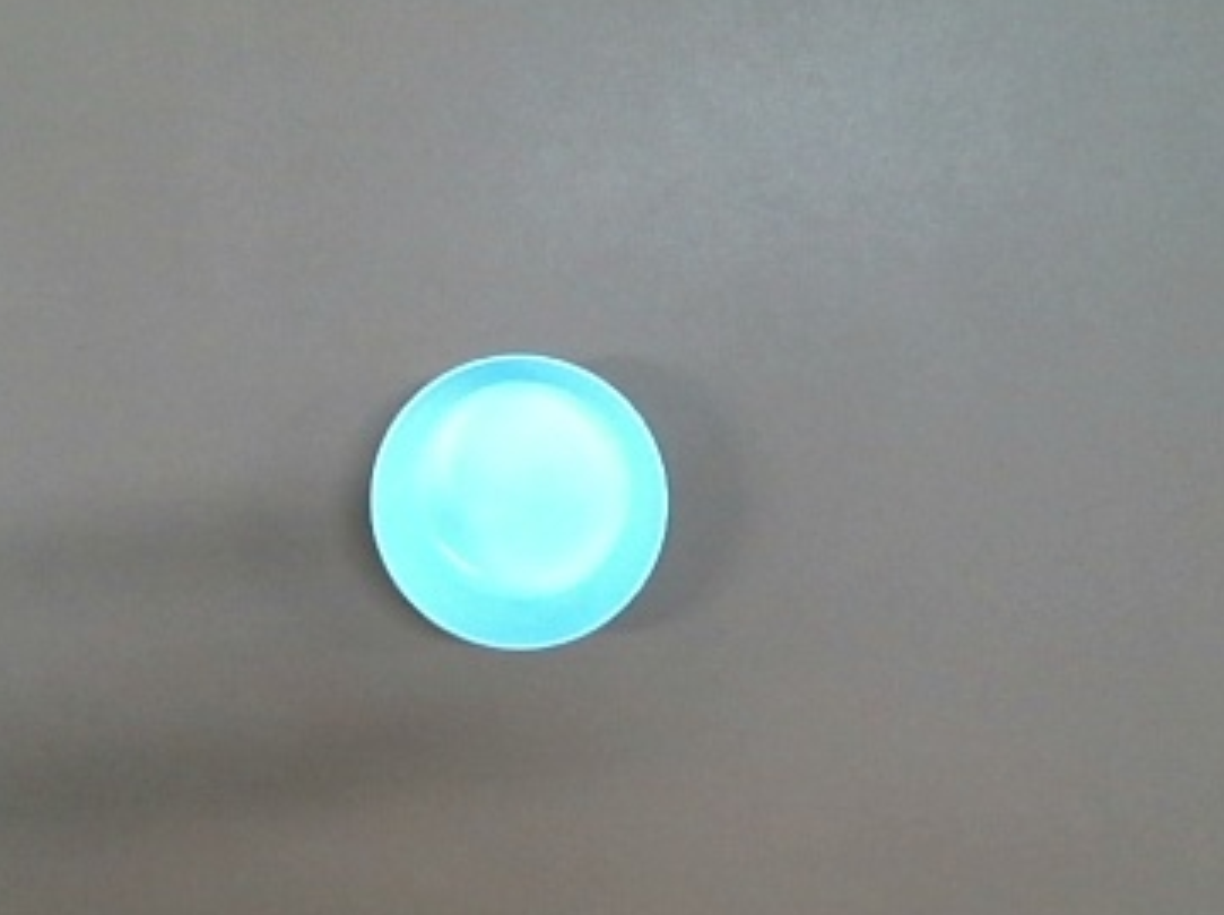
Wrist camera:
From the image, the width of the blue bowl seen at [517, 472] is estimated at 0.125 metres.
The blue bowl seen at [517, 472] is at a depth of 0.574 metres.
